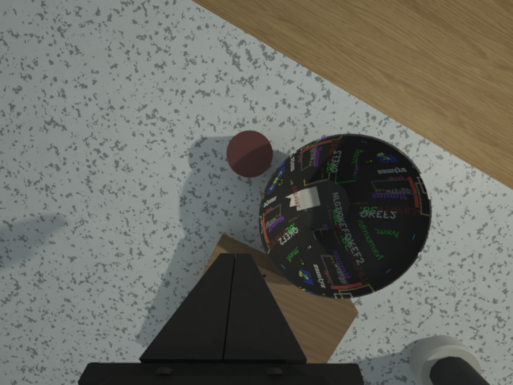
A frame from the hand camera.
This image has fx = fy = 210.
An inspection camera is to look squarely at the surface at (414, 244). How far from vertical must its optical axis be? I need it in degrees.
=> ~77°
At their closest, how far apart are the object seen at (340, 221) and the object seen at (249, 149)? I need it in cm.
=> ~2 centimeters
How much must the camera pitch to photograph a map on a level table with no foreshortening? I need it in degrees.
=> ~9°
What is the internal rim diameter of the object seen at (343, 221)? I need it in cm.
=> ~17 centimeters
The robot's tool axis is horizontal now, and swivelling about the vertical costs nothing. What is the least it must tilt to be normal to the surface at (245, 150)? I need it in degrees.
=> ~90°
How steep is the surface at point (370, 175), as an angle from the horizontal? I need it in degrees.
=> ~53°
